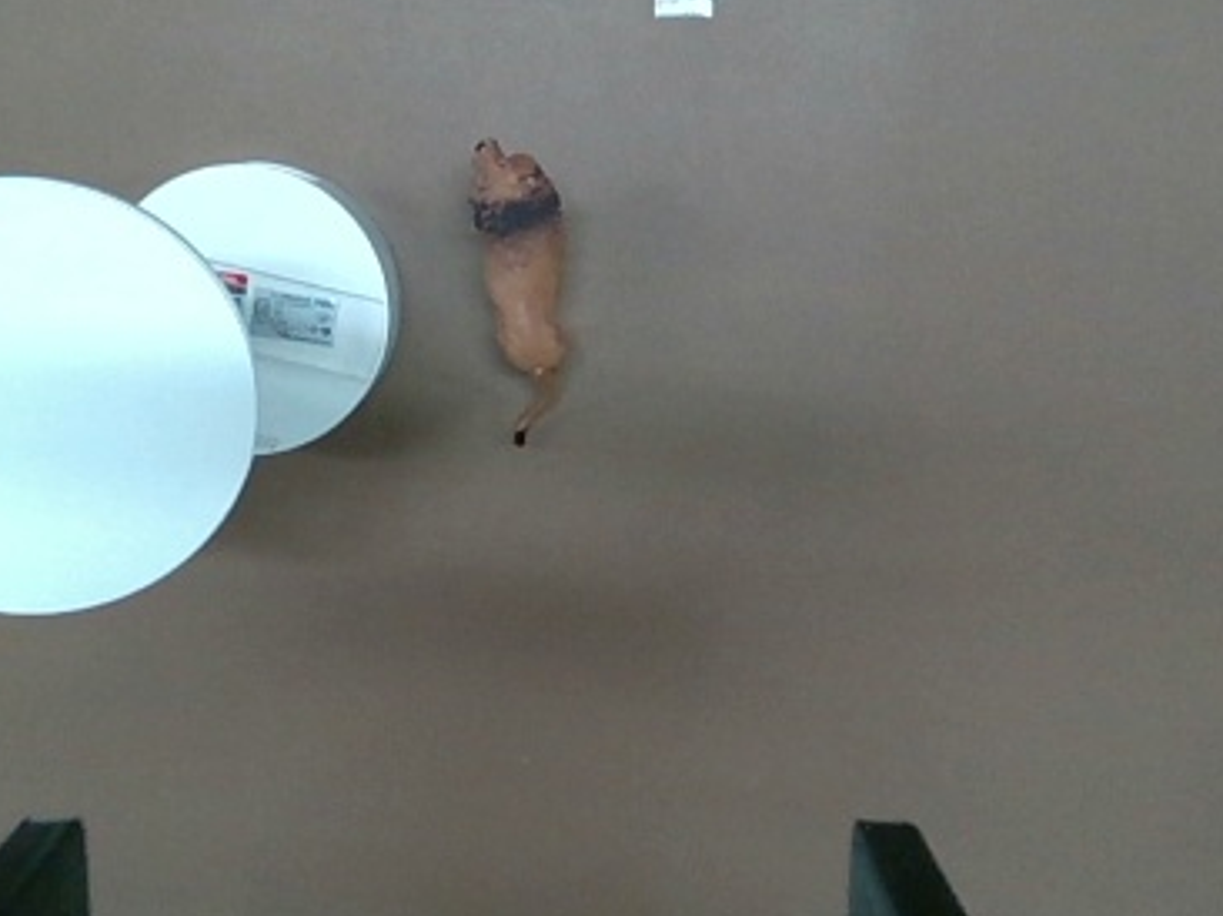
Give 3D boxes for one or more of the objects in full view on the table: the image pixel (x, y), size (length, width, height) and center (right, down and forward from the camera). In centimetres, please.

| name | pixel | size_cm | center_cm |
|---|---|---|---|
| brown animal figurine | [519, 212] | [12.2, 3.1, 7.5] | [-3.4, -6.1, 50.9] |

